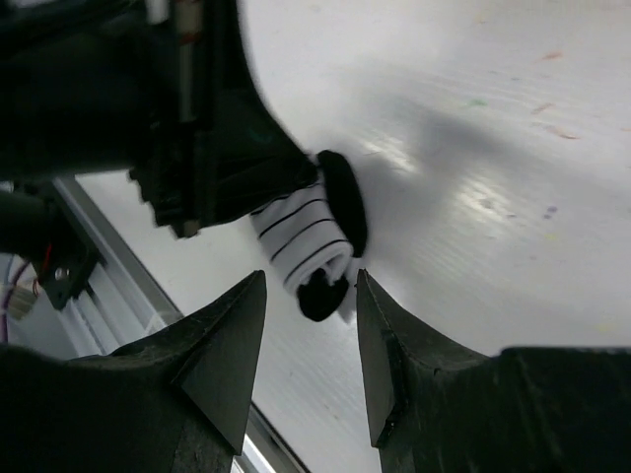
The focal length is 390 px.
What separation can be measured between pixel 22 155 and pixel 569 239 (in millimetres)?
213

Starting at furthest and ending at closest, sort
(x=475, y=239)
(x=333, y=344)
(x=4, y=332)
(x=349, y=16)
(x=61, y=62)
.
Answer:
(x=4, y=332) > (x=349, y=16) > (x=333, y=344) > (x=475, y=239) > (x=61, y=62)

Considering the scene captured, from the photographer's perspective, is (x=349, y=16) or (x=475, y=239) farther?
(x=349, y=16)

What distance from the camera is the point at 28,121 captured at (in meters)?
0.12

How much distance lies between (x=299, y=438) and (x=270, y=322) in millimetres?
68

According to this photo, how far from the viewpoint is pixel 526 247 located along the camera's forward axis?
0.580ft

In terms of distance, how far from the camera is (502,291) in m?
0.18

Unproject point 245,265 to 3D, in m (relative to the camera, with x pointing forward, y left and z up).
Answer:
(0.264, 0.053, -0.021)

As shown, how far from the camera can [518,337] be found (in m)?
0.17

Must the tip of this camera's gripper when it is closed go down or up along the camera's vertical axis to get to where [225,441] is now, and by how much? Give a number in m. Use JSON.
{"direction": "down", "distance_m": 0.032}

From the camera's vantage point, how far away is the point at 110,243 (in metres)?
0.35

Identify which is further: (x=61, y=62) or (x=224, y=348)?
(x=61, y=62)

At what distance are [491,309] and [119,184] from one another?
33.9 cm

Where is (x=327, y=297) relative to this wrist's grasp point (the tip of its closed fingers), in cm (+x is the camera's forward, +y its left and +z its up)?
(6.4, -0.8, -1.6)

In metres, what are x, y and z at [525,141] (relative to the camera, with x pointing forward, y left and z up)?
(0.186, -0.097, 0.045)

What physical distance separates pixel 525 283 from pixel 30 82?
0.663 ft

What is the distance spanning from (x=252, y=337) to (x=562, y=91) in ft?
0.59

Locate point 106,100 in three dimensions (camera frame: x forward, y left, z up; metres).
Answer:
(0.130, 0.073, 0.045)

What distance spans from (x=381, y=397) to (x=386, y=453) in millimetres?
11

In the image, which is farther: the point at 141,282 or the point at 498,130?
the point at 141,282

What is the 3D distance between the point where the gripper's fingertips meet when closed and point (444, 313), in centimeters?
7.9

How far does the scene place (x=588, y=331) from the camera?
0.16 metres

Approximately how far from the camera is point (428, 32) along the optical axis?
225 mm

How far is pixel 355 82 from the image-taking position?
0.24 metres

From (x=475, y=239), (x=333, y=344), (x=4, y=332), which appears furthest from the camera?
(x=4, y=332)

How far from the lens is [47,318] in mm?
381

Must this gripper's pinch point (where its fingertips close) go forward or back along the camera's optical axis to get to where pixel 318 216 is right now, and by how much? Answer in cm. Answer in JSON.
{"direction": "forward", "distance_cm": 6.5}
